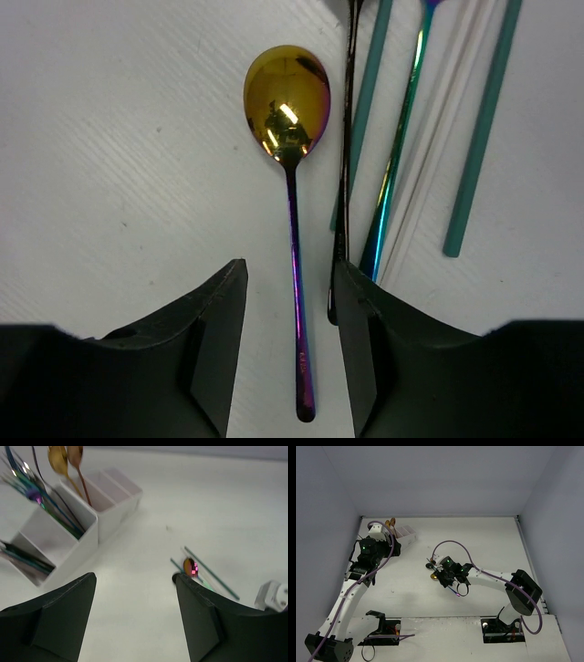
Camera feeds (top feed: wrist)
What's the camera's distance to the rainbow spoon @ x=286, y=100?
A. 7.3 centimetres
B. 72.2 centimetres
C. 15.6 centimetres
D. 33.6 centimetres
C.

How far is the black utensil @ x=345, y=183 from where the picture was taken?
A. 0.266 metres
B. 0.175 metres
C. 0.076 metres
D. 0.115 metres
B.

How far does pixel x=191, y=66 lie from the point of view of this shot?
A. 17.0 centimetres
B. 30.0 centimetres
A.

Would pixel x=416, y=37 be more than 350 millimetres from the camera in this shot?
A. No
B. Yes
A.

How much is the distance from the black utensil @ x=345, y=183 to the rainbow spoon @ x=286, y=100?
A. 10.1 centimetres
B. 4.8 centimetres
B.

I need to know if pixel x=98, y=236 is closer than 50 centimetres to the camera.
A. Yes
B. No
A.

